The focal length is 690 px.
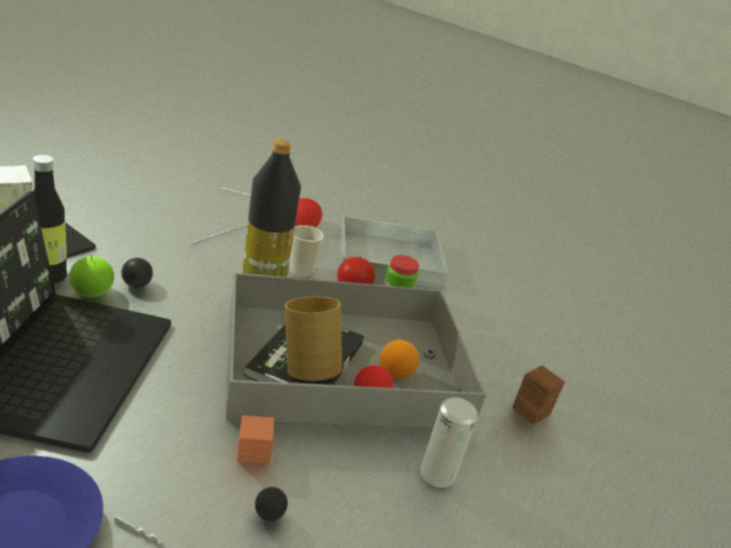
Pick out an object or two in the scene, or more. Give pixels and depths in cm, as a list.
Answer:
- cup (305,249): 138.2 cm
- laptop (61,345): 108.7 cm
- bottle (50,216): 117.4 cm

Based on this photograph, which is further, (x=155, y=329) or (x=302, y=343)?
(x=155, y=329)

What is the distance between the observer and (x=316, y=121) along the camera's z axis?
2.260 metres

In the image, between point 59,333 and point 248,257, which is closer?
point 59,333

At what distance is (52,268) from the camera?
1225 mm

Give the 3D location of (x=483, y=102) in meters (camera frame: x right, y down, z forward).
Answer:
(0.494, -0.715, 2.861)

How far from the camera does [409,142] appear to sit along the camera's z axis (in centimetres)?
226.6

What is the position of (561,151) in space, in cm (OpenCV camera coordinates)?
(71.4, -44.8, 249.6)

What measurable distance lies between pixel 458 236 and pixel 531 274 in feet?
0.698

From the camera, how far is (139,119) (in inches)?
78.27

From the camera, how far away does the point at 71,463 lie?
2.911 ft

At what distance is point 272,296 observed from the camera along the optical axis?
4.209ft

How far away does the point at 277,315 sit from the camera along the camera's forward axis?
1.285 m

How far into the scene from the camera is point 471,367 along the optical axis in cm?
114.2

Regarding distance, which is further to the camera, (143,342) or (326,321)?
(143,342)

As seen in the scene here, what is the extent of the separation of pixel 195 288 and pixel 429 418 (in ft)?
1.716

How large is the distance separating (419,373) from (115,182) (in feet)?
2.927

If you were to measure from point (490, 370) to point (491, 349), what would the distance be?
0.068m
